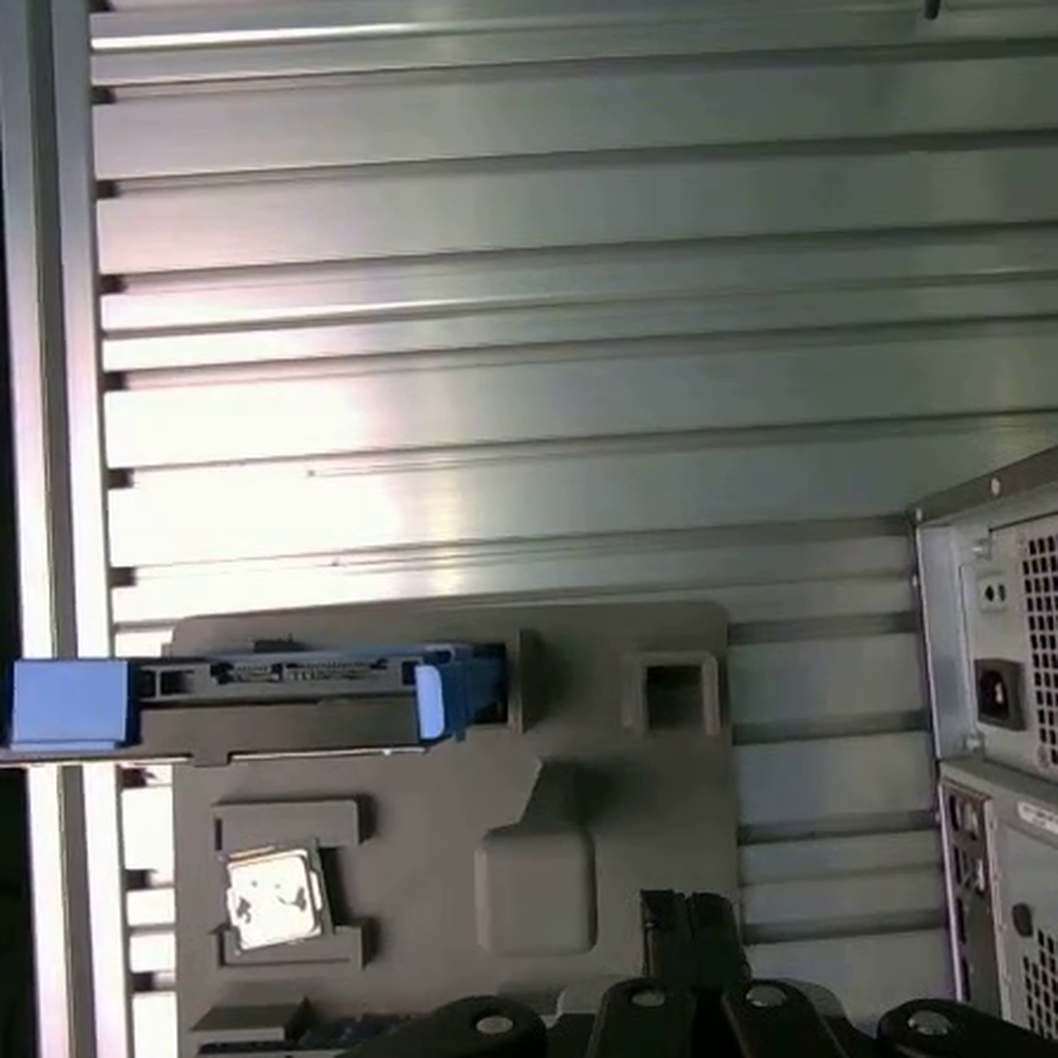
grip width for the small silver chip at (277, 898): 36 millimeters.
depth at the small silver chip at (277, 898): 345 millimeters.
